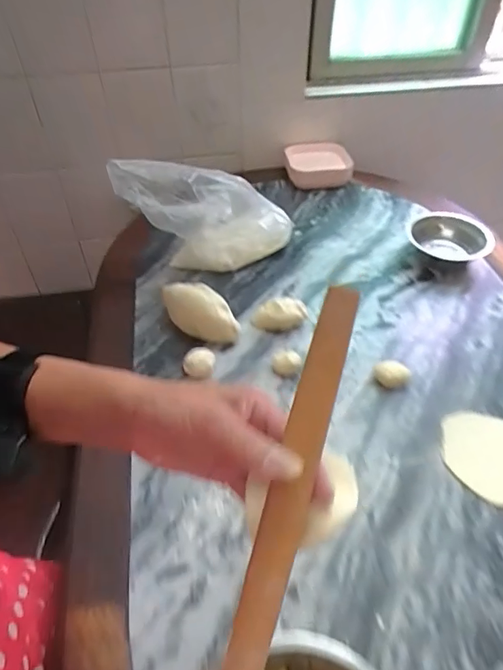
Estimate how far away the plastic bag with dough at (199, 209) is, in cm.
86.7
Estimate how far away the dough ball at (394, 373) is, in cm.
70.6
